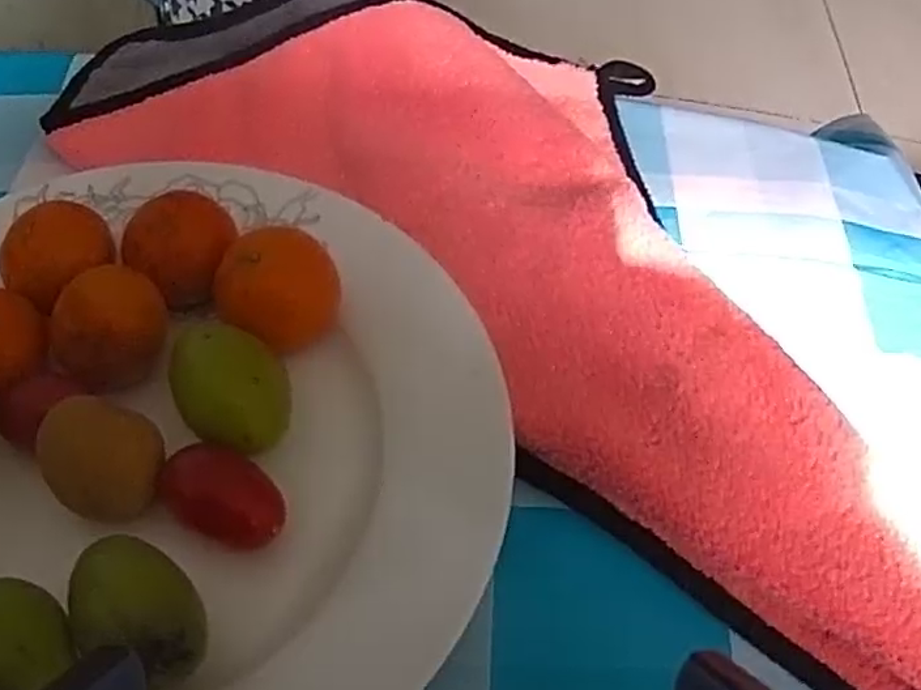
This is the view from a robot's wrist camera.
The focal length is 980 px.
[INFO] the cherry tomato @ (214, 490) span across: 0.019 meters
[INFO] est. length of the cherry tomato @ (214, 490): 0.030 meters
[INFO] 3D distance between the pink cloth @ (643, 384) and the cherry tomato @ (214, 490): 0.100 meters
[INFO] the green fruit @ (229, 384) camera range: 0.219 meters
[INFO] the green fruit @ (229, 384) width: 0.030 meters
